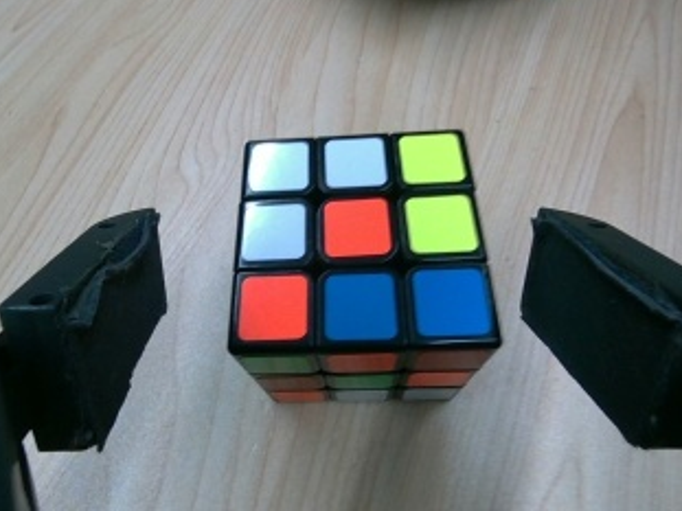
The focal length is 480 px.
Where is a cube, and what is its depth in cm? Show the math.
Pixel: (362, 266)
Endpoints: (234, 275), (486, 262)
Apparent span = √((486 - 234)² + (275 - 262)²) = 252 px
Actual span ≈ 5.3 cm
Depth = focal length · actual span / apparent span = 480 · 5.3 / 252 = 10.1 cm
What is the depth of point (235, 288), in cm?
10.1
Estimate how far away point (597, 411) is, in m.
0.137
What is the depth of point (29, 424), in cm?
7.2
